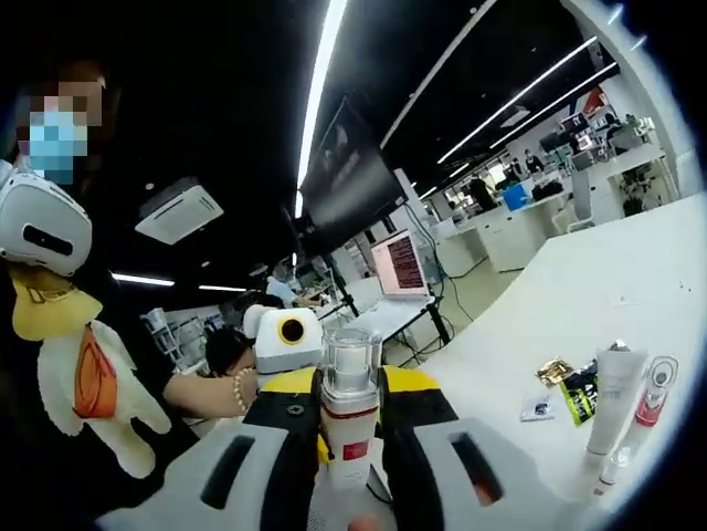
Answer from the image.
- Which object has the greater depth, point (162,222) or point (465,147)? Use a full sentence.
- Checking point (162,222) against point (465,147), the farther from the camera turns out to be point (465,147).
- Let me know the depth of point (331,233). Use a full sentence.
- The camera sees point (331,233) at a depth of 100 centimetres.
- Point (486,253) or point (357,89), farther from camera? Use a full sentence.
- Between point (357,89) and point (486,253), the one that lies farther from the camera is point (486,253).
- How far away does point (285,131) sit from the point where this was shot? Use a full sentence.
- Point (285,131) sits 237 centimetres from the camera.
